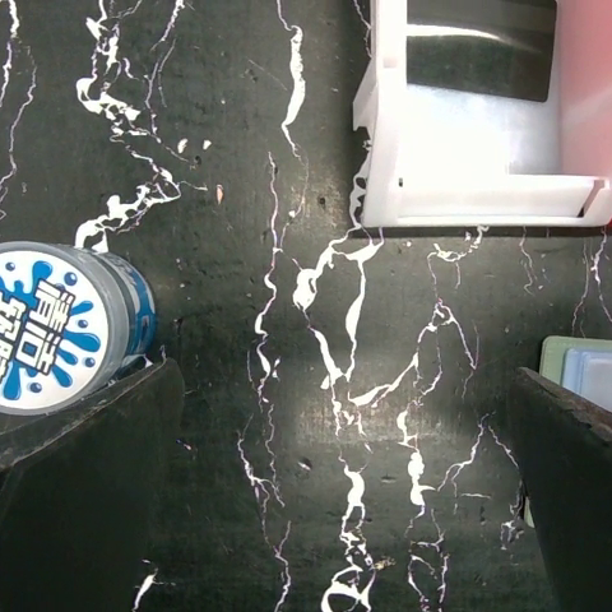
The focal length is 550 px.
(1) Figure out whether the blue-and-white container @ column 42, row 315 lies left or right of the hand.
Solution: Left
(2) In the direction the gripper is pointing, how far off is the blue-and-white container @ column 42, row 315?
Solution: Around 44 mm
